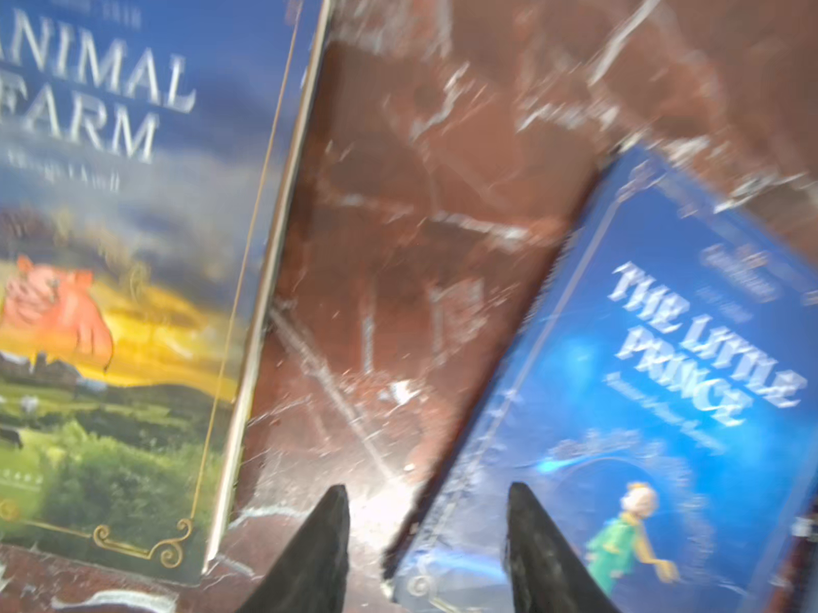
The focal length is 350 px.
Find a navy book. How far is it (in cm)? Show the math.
Pixel: (692, 353)
Edges: (502, 366), (796, 515)
Span in the image = sqrt((796 - 502)**2 + (515 - 366)**2) = 330 px
Physical span ~ 15.4 cm
Depth = focal length * physical span / span in the image = 350 * 15.4 / 330 = 16.3 cm
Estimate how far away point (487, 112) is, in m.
0.152
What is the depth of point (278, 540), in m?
0.152
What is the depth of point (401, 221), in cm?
15.0
